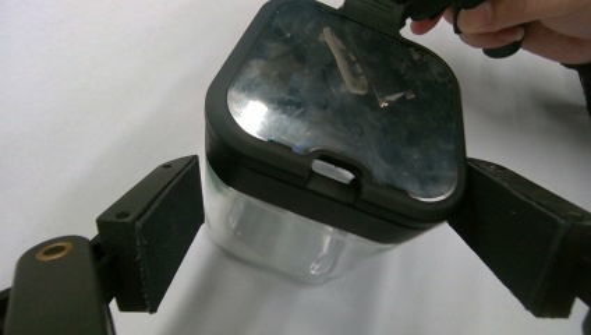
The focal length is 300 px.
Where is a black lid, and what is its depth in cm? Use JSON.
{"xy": [335, 130], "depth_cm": 8.0}
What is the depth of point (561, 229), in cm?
6.3
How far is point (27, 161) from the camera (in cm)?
14.1
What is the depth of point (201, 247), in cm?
13.9
